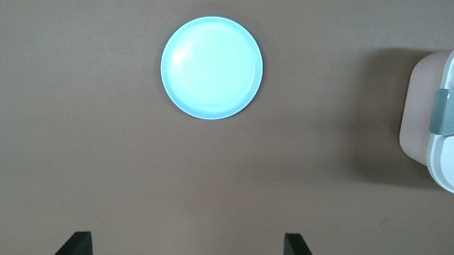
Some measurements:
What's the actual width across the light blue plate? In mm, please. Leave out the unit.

185

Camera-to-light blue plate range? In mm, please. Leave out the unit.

604

